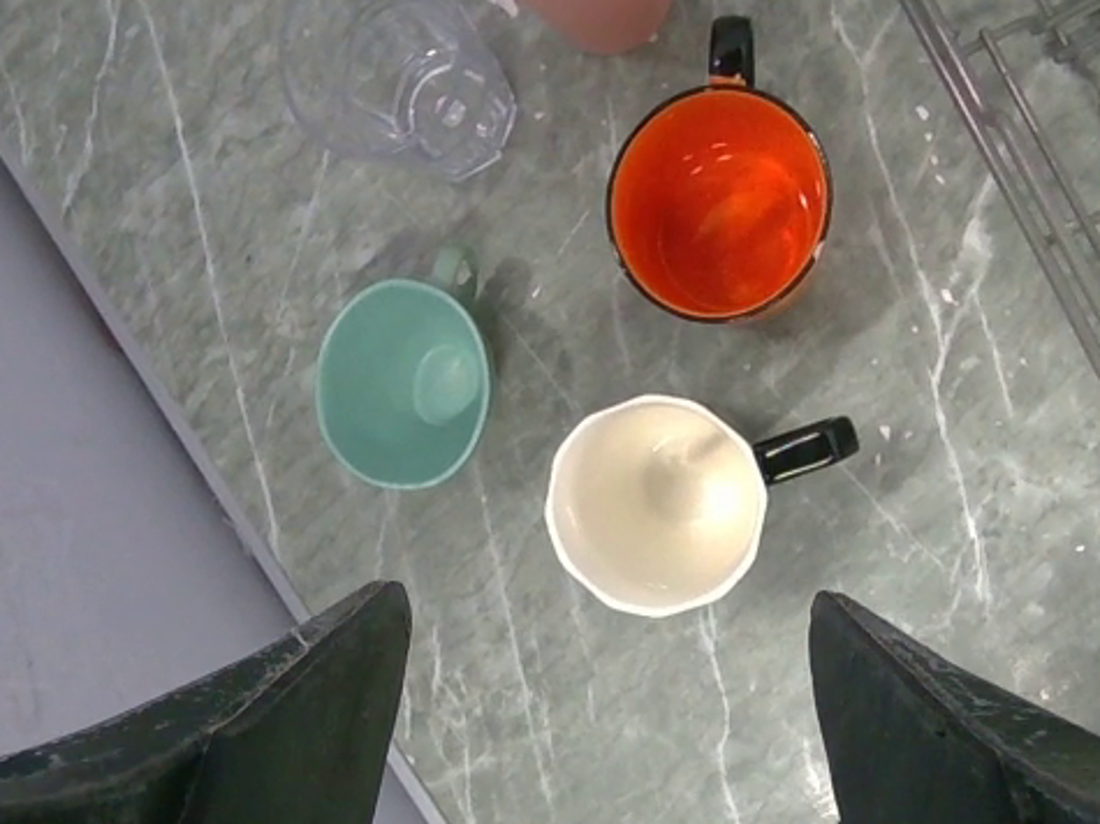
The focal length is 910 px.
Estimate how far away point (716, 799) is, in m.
0.467
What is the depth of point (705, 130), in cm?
37.1
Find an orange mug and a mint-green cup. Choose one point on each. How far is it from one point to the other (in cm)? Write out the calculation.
Orange mug: at (721, 184), depth ≈ 41.7 cm
Mint-green cup: at (401, 359), depth ≈ 45.8 cm
Gap in the image plane ≈ 17.4 cm
Depth gap = 45.8 − 41.7 = 4.1 cm
Straight-line distance = √(gap in the image plane² + depth gap²) = √(17.4² + 4.1²) = 17.9 cm
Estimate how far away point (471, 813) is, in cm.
50.0
